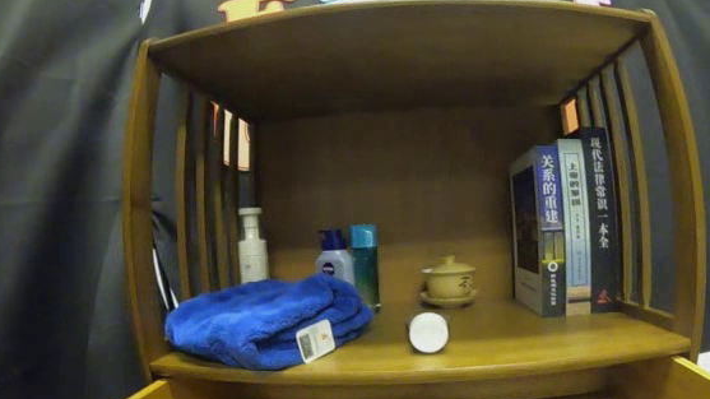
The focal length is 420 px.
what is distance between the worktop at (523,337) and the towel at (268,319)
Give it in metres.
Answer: 0.274 m
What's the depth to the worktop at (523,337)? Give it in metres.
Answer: 0.408 m
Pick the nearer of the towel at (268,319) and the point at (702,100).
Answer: the towel at (268,319)
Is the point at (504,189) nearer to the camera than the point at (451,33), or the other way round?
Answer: the point at (451,33)
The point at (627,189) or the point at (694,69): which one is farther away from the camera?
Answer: the point at (694,69)
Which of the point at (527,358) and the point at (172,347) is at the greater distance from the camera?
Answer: the point at (172,347)
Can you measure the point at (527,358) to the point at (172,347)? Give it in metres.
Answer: 0.383 m
